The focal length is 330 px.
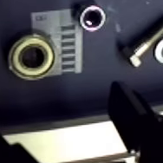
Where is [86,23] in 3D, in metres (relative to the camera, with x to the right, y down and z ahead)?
(0.004, -0.039, 0.227)

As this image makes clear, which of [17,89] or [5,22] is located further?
[17,89]

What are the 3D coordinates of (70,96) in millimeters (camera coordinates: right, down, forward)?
(-9, 12, 262)

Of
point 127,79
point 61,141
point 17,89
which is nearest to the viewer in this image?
point 17,89

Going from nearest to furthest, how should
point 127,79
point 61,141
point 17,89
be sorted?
point 17,89, point 127,79, point 61,141

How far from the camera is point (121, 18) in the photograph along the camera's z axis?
0.24 m

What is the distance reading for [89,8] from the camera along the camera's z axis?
21.9 cm

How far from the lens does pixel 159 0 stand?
9.56 inches

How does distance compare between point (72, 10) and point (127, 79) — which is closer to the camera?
point (72, 10)

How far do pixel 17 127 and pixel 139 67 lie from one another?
107mm

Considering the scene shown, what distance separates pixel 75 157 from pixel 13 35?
137 mm

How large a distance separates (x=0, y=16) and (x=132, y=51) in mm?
99

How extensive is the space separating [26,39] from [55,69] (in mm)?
39

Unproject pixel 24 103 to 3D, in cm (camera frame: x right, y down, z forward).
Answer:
(-4.4, 1.7, 25.4)

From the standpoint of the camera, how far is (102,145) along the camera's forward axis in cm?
30.8

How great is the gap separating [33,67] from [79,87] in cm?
4.5

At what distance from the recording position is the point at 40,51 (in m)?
0.23

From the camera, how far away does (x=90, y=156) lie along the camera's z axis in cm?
31.1

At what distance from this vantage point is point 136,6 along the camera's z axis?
240 mm

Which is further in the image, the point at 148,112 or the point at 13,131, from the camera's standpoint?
the point at 13,131

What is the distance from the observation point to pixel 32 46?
222mm

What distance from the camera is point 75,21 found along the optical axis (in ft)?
0.76
